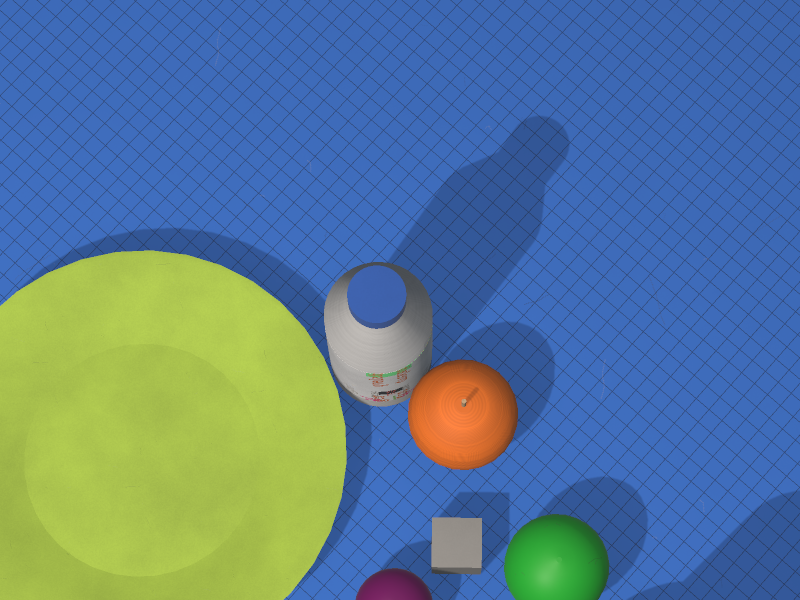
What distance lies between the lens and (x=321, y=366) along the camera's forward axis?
1.442 metres

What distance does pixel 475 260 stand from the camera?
4.859 ft

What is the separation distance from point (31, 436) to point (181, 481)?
88 mm

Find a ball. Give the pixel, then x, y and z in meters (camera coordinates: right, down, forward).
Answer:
[556, 560], at (0.083, 0.138, 1.384)

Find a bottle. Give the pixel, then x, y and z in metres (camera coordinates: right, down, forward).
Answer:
(379, 333), at (-0.010, 0.017, 1.340)

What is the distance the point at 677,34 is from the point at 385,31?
16.9 cm

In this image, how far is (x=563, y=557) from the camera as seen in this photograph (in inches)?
54.51

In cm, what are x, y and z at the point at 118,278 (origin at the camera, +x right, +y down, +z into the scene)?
(-15.7, -1.2, 146.0)

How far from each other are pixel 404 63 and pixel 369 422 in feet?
0.693

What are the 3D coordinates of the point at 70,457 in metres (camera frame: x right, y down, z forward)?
(-0.183, 0.087, 1.453)

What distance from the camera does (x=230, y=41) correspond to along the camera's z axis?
151.3 centimetres

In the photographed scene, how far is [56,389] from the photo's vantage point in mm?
1462

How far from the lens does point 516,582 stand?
1.396 meters

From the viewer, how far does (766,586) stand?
1437 millimetres

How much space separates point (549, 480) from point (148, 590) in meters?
0.229

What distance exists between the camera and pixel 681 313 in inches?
57.99
